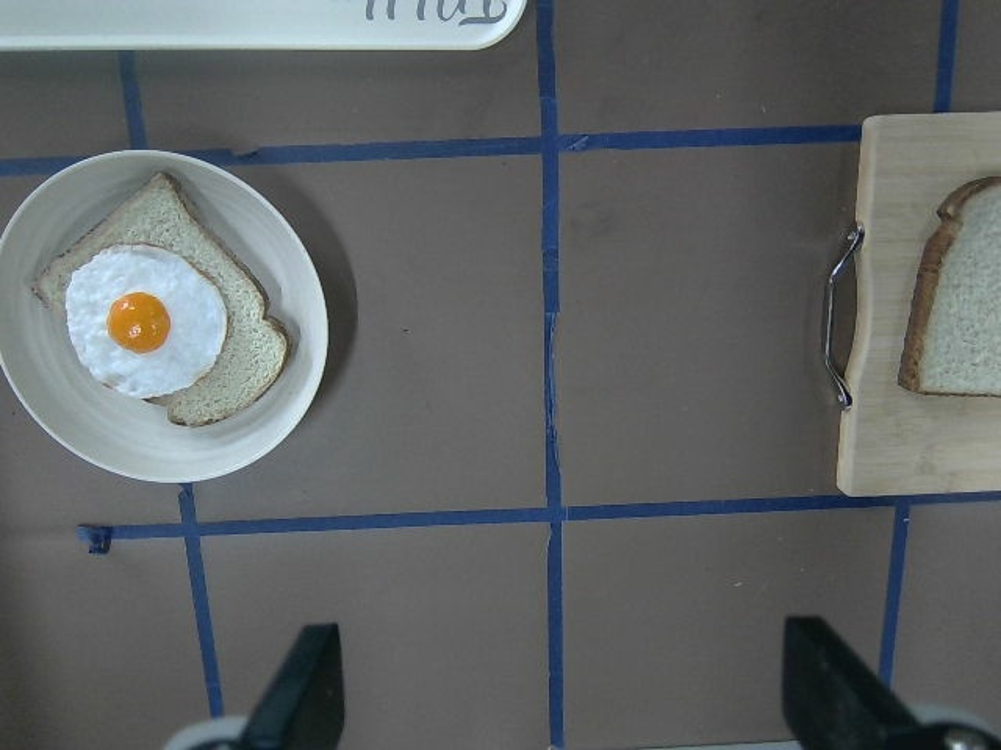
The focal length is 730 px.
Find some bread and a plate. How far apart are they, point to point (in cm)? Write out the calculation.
Bread: at (968, 288), depth ≈ 43.4 cm
Plate: at (94, 446), depth ≈ 44.9 cm
Gap across the image ≈ 54.0 cm
Depth gap = 44.9 - 43.4 = 1.5 cm
Distance = √(gap across the image² + depth gap²) = √(54.0² + 1.5²) = 54.0 cm
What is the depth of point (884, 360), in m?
0.46
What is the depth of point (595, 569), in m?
0.50
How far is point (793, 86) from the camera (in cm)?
43.0
